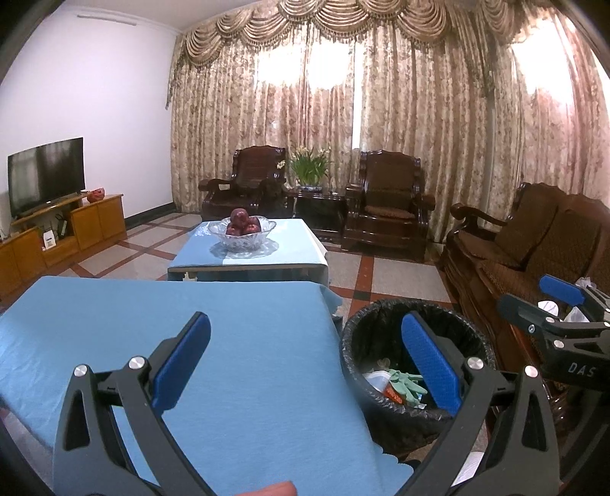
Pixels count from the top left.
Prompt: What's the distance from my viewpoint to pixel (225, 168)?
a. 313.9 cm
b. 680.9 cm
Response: a

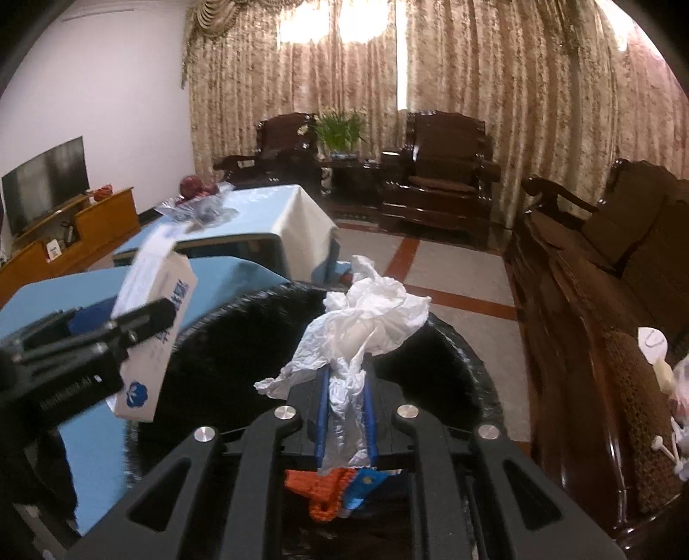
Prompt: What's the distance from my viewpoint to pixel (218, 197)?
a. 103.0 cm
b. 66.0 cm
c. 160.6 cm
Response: b

